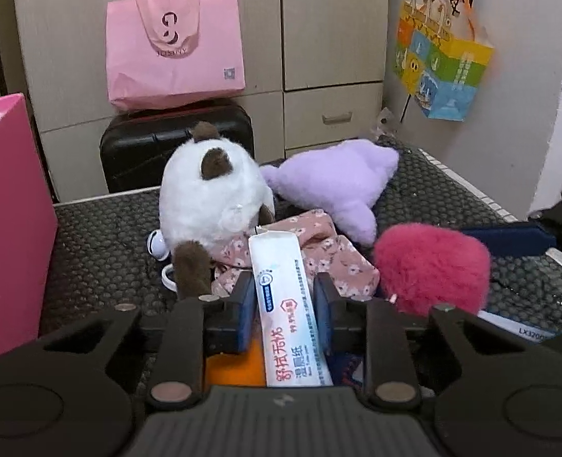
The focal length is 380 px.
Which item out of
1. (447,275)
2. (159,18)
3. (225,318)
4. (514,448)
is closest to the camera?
(514,448)

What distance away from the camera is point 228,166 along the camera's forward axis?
21.3cm

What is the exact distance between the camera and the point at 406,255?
166 mm

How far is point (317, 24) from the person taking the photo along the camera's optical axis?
0.96m

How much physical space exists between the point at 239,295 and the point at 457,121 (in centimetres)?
89.7

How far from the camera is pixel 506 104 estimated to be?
67.3 cm

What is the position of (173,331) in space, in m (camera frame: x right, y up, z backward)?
(-0.026, -0.026, -0.090)

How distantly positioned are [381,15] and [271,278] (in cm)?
112.4

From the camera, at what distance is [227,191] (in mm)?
211

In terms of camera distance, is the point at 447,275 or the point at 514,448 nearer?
the point at 514,448

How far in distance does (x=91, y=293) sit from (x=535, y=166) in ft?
2.54

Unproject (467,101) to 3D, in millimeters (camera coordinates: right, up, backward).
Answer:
(418, 275, -749)

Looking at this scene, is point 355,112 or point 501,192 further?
point 355,112

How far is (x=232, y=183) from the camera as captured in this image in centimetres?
21.3

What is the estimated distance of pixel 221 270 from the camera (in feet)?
0.70

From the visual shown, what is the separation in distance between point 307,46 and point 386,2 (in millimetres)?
298

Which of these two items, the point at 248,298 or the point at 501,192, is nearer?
the point at 248,298

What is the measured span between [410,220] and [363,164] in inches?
2.19

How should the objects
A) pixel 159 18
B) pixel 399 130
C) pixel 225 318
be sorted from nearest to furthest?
1. pixel 225 318
2. pixel 159 18
3. pixel 399 130

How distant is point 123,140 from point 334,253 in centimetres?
71.6

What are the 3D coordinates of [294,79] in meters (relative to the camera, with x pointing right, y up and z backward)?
(0.038, 0.422, -1.033)

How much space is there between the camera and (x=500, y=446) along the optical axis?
0.147 ft

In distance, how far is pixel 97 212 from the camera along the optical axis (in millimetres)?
293
